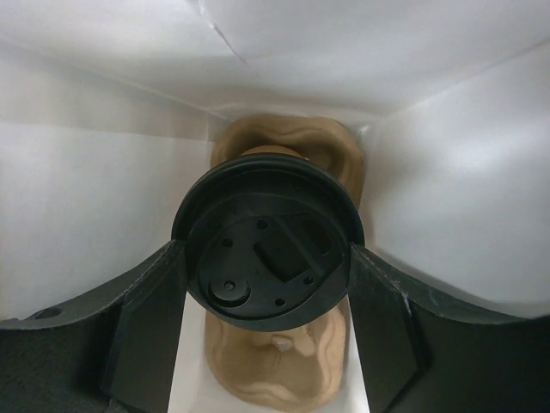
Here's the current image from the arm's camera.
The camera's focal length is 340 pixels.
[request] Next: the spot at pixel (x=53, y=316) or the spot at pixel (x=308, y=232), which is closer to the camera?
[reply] the spot at pixel (x=53, y=316)
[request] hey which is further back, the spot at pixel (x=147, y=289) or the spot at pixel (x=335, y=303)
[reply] the spot at pixel (x=335, y=303)
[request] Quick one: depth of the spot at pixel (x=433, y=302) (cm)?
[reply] ~8.1 cm
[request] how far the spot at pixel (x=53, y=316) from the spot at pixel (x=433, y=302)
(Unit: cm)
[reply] ~8.6 cm
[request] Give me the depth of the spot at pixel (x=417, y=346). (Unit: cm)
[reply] ~7.7 cm
